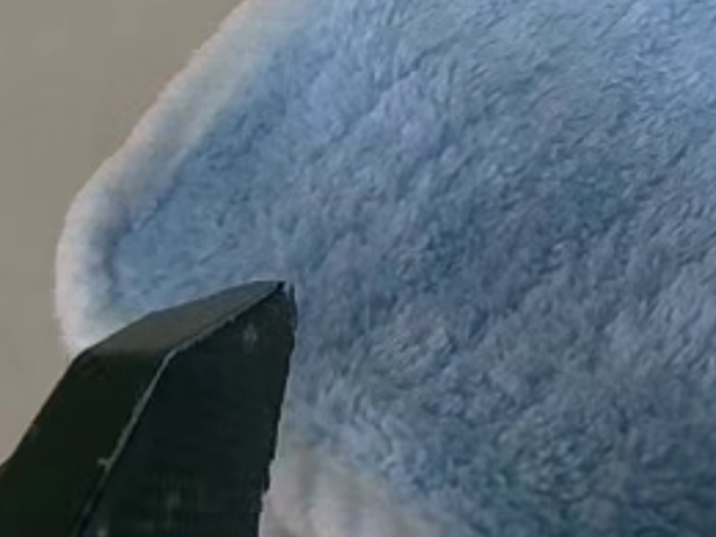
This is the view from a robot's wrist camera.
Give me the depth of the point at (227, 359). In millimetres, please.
89
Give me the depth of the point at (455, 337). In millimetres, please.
126
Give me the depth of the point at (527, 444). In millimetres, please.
117
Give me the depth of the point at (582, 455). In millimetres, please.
116
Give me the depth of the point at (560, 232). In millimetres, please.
132
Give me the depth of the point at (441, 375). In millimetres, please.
123
